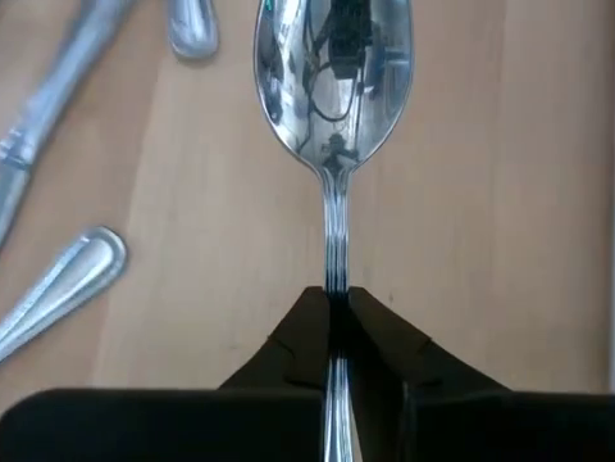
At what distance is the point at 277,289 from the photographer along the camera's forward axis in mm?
154

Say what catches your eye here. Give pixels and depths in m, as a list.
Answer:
- spoon (332,77): 0.098 m

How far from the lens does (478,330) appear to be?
0.520 ft

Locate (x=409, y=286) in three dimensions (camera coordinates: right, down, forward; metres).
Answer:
(0.038, 0.021, 0.159)

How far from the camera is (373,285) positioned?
0.158 metres

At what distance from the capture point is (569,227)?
170 mm

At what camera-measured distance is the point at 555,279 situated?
165 mm

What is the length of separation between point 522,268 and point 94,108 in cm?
18.0

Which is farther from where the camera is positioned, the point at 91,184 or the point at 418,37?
the point at 418,37

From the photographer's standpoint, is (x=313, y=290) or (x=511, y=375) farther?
(x=511, y=375)

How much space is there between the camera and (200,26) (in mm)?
170

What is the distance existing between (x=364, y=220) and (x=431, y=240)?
0.089ft

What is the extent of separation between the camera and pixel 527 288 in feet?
0.537

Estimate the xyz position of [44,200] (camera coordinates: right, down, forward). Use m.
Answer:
(-0.100, -0.011, 0.152)

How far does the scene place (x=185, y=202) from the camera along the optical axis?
0.157 m

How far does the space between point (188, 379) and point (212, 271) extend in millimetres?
39

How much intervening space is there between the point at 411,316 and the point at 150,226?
0.104 metres

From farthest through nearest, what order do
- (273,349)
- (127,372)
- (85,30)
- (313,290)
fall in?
1. (85,30)
2. (127,372)
3. (313,290)
4. (273,349)
